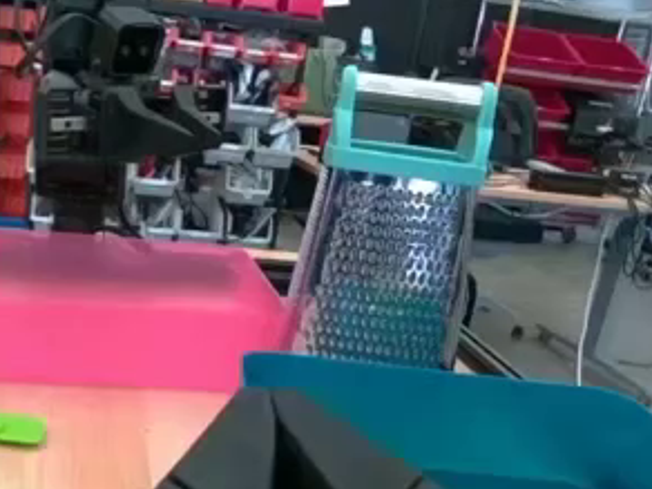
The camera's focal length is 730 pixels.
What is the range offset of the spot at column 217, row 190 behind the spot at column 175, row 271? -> About 1.64 m.
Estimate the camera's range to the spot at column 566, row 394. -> About 0.49 m.
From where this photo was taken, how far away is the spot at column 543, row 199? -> About 2.66 m.
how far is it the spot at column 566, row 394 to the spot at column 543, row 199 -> About 2.26 m.
